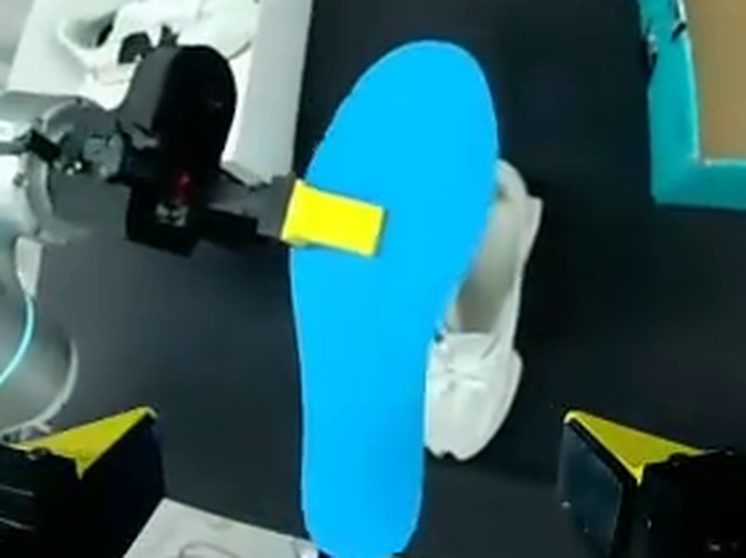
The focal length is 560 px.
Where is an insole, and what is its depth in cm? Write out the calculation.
Position in the image: (408, 144)
Edges: (291, 278), (443, 314)
Size in the image = √((443 − 291)² + (314 − 278)²) = 156 px
Real size ≈ 6.6 cm
Distance = focal length × real size / size in the image = 560 × 6.6 / 156 = 23.7 cm
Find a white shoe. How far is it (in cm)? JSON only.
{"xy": [474, 360], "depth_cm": 47.0}
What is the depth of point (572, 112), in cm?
57.9
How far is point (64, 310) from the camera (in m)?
0.713
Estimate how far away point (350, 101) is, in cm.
24.3
